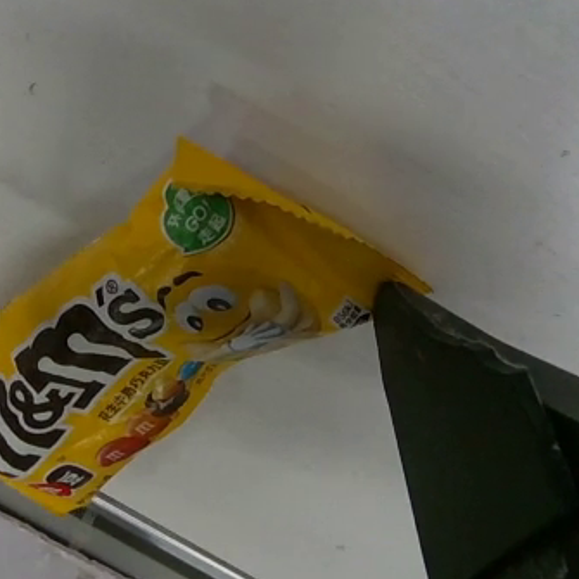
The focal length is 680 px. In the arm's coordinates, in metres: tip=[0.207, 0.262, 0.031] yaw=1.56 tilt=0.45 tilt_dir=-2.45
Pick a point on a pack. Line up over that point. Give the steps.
Pack: at (156, 355)
Spot straight below the gripper: (182, 298)
Gap right in the image: about -0.005 m
Gap up in the image: about -0.014 m
Image right, in the arm's axes = (cos(yaw), sin(yaw)) = (cos(1.56), sin(1.56)) = (0.011, 1.000)
Image up, in the arm's axes = (-sin(yaw), cos(yaw)) = (-1.000, 0.011)
Move = gap right * image right + gap up * image up = -0.005 * (0.011, 1.000) + (-0.014) * (-1.000, 0.011) = (0.014, -0.005) m
Target = tip + move = (0.207, 0.262) + (0.014, -0.005) = (0.221, 0.257) m
Length of the move = sqrt(0.014^2 + (-0.005)^2) = 0.015 m
Lined up before moving (within 0.02 m)? 0.015 < 0.02, so yes
